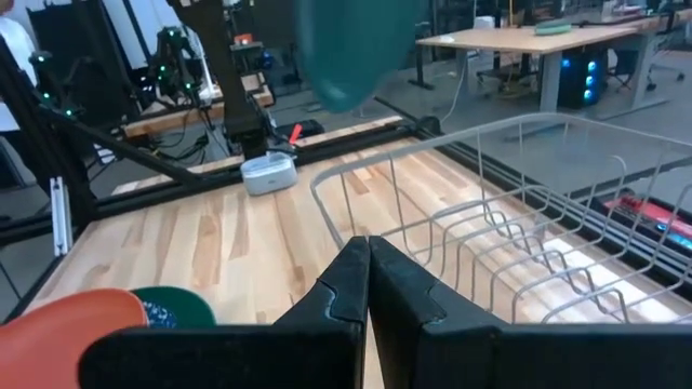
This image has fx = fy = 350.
> Let me know the depth of the surface at (556, 106). Reply in plain English.
Close to 279.0cm.
> How far is the surface at (494, 214) from me, looking through this camera? Reply in plain English.
Maybe 50.8cm.
> Estimate, in the real 3D scene, the distance from the surface at (494, 214) to the surface at (93, 331). Reply in plain English.
They're about 50.8cm apart.
